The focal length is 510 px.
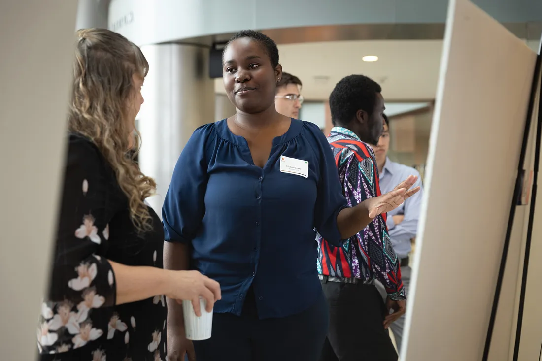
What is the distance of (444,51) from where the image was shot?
1.16 meters

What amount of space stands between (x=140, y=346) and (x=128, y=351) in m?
0.03

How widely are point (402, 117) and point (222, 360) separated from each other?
9113 millimetres

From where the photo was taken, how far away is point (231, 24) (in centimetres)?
430

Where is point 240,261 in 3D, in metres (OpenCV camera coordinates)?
(-0.08, 0.22, 1.39)

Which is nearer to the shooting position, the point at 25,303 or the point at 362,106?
the point at 25,303

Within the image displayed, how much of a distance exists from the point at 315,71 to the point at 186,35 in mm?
2574

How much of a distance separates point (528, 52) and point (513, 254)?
68 cm

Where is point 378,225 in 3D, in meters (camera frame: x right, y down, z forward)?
(0.38, 0.16, 1.81)

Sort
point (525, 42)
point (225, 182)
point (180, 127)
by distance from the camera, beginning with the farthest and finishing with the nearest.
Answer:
point (180, 127) > point (525, 42) > point (225, 182)

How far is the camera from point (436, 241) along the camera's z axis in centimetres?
125

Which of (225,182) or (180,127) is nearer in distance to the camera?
(225,182)

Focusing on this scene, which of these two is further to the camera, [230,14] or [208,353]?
[230,14]

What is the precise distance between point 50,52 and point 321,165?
96cm

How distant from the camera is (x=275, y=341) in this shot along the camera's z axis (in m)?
1.39

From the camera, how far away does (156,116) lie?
4566 millimetres

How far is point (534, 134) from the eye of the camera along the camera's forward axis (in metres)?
1.75

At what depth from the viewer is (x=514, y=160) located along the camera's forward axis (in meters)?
1.70

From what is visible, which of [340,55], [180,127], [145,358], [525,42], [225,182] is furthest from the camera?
[340,55]

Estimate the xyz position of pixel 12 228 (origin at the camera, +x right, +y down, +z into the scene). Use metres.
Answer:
(-0.34, 0.06, 0.67)

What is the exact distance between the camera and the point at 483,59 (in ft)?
4.42

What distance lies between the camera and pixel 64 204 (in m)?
0.87

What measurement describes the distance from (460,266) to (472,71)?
1.74 ft
